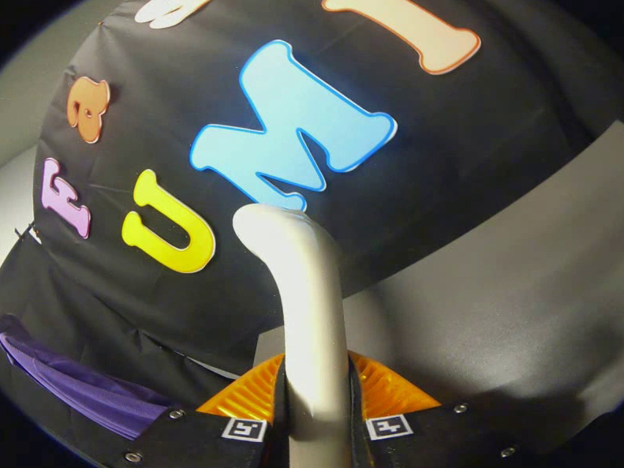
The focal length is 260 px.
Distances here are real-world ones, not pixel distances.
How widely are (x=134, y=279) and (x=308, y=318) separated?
930 mm

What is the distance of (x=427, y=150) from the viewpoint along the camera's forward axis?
40.7cm

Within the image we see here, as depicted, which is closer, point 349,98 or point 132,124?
point 349,98

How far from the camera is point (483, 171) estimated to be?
0.40 m

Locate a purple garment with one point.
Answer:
(93, 391)

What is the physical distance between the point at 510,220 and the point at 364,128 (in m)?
0.32

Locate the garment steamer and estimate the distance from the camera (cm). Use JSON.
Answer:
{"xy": [307, 327], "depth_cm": 11.1}

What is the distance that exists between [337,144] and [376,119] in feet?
0.29

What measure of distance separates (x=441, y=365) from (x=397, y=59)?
1.551ft

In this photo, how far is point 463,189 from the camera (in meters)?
0.43

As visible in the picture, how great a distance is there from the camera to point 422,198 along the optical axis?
0.47 m

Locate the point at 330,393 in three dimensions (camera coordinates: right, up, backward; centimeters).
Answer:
(0.7, -7.7, -8.9)

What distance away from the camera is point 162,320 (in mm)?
826

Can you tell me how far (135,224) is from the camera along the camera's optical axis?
2.100 ft

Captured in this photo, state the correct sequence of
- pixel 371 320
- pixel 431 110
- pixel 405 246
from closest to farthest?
1. pixel 371 320
2. pixel 431 110
3. pixel 405 246

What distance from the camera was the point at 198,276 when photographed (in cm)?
73.0

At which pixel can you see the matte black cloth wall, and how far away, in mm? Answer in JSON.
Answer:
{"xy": [472, 154], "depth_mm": 387}

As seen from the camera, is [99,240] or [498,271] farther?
[99,240]

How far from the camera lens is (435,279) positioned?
20.3 cm

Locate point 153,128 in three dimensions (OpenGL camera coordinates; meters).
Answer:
(-0.367, 0.285, -0.470)
